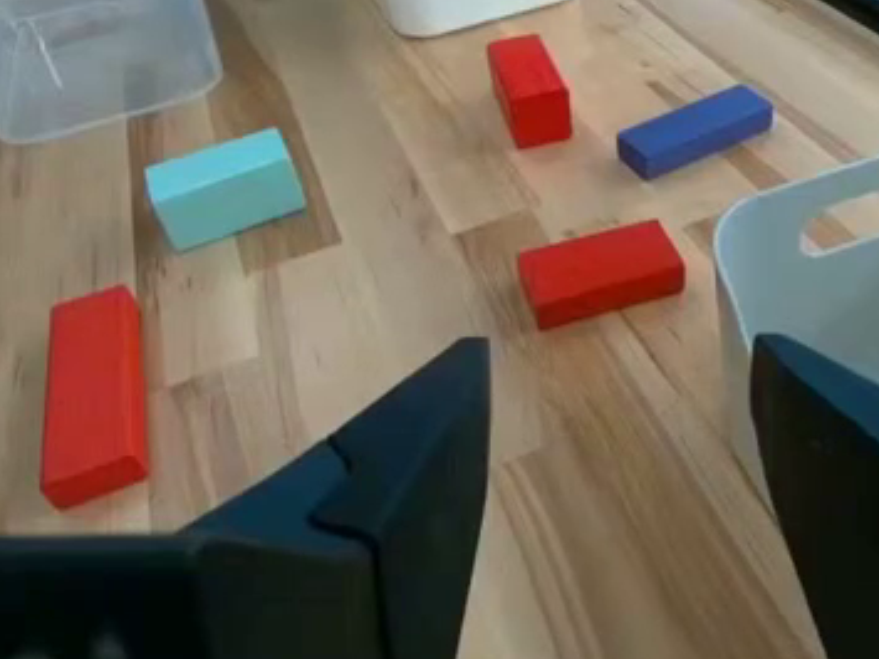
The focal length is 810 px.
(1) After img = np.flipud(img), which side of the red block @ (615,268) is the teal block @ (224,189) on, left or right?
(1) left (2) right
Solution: (1)
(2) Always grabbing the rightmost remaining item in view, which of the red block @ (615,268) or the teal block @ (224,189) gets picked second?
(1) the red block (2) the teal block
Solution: (2)
